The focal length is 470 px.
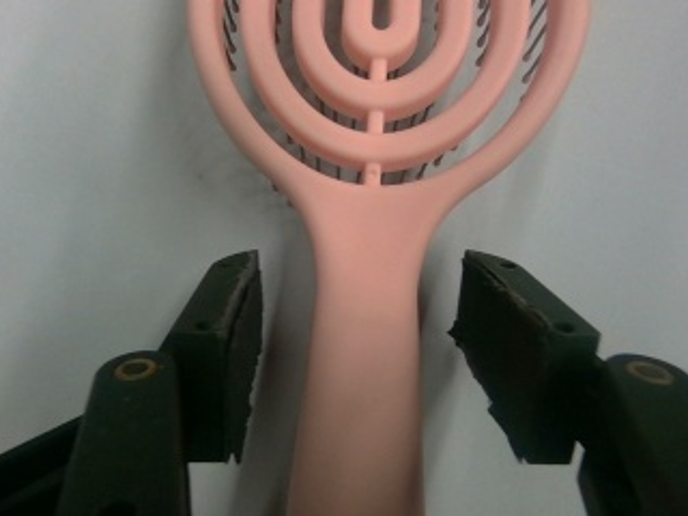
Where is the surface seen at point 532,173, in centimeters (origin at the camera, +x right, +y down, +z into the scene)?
(4.9, -2.2, 12.6)

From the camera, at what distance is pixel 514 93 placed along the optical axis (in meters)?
0.129

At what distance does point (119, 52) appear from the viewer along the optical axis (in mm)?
118

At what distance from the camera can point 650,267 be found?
0.125 meters

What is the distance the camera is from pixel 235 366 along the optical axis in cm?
7.3

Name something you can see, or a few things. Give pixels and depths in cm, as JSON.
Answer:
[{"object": "handle", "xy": [370, 323], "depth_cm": 8.9}]

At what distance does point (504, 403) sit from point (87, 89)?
0.121m

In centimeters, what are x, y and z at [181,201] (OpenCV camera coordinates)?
(-4.1, -1.4, 11.4)

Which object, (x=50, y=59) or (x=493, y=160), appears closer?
(x=493, y=160)

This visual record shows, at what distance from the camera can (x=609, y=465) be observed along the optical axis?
0.062m

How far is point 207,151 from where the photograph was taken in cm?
11.7

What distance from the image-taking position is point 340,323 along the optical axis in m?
0.089

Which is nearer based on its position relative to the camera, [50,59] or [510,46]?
[510,46]

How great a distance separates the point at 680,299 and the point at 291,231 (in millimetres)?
102

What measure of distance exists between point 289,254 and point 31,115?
0.074 metres

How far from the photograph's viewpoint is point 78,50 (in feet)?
0.384

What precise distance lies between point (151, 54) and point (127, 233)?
4.8 centimetres

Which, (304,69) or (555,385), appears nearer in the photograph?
(555,385)
